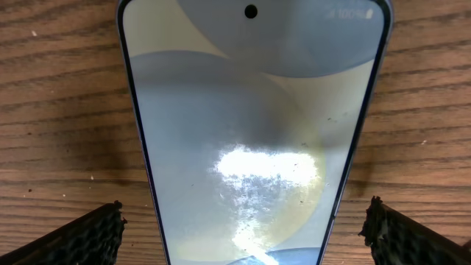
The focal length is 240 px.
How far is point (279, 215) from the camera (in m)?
0.10
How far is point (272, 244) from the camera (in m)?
0.11
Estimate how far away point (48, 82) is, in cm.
8.4
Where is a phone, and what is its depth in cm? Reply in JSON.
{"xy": [252, 71], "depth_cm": 7.1}
